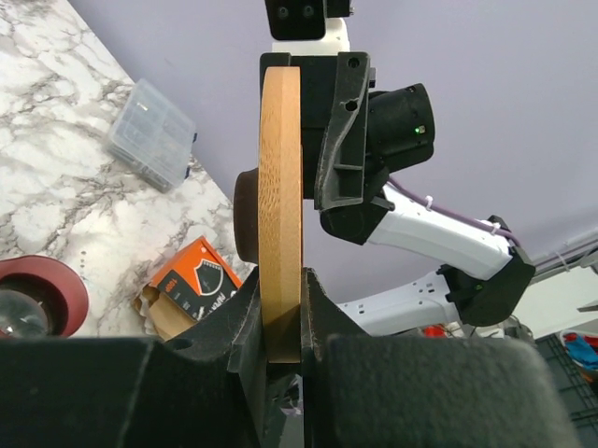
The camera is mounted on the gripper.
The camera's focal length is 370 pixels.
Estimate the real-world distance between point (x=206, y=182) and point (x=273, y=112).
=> Around 69.7 cm
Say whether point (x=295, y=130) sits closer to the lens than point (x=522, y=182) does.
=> Yep
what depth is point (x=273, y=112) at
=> Around 10.8 cm
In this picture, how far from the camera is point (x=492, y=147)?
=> Around 70.5 cm
